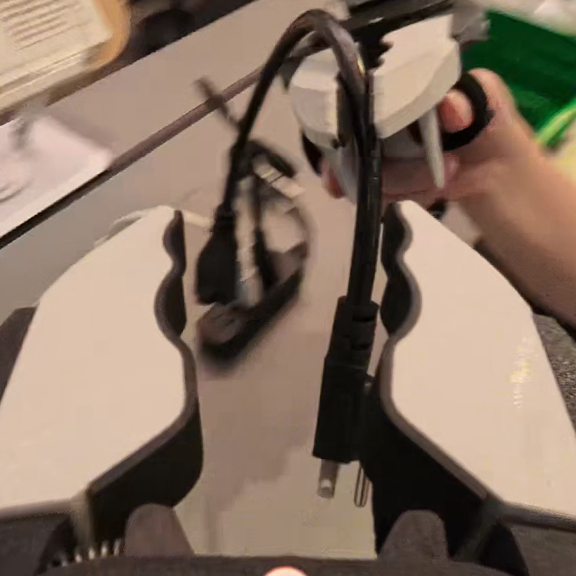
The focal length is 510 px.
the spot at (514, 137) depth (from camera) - 0.315 m
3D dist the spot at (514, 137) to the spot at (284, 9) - 0.718 m
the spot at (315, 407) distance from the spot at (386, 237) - 0.315 m
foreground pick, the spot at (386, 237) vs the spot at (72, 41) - The spot at (386, 237)
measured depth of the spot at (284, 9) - 0.884 m
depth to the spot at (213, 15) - 1.393 m
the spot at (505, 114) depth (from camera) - 0.296 m
